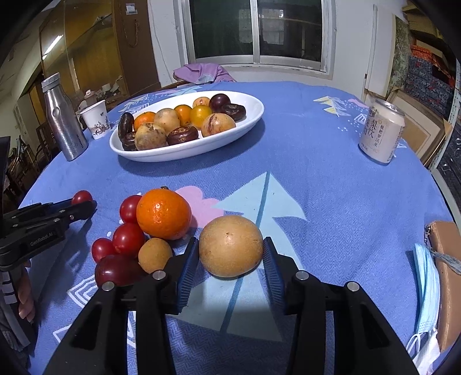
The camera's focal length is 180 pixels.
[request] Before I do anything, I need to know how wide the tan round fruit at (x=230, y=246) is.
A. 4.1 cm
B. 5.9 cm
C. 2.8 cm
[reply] A. 4.1 cm
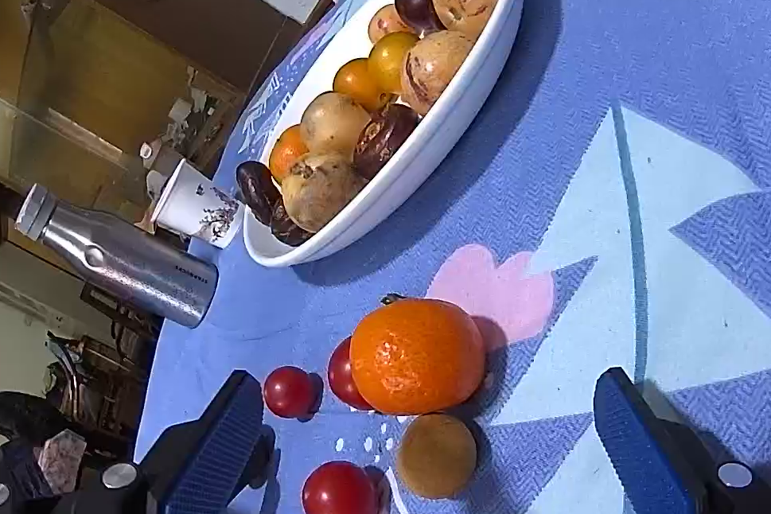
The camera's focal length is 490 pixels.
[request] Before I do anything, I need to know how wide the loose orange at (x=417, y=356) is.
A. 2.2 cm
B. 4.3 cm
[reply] B. 4.3 cm
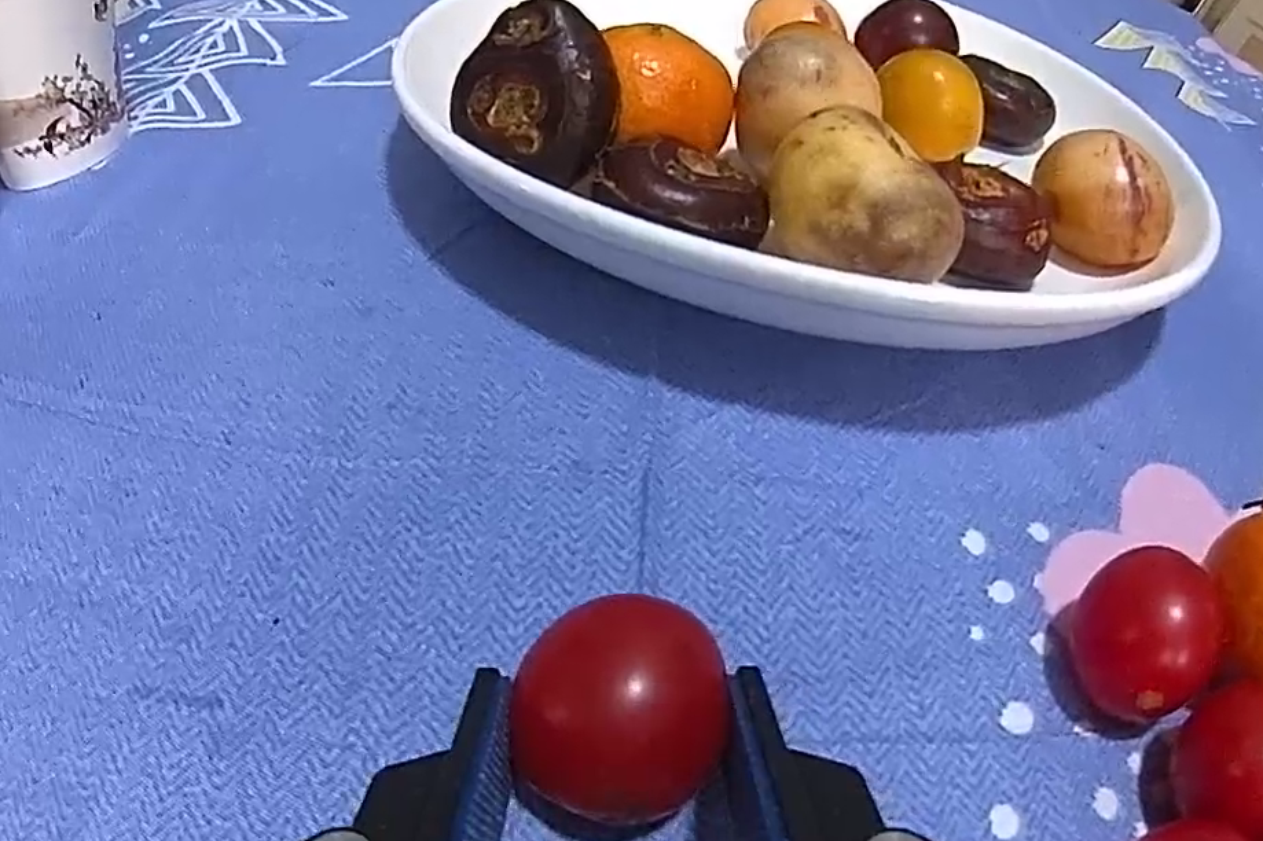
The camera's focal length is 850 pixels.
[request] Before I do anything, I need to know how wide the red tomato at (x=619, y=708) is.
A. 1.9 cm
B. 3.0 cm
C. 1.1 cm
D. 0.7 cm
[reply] B. 3.0 cm
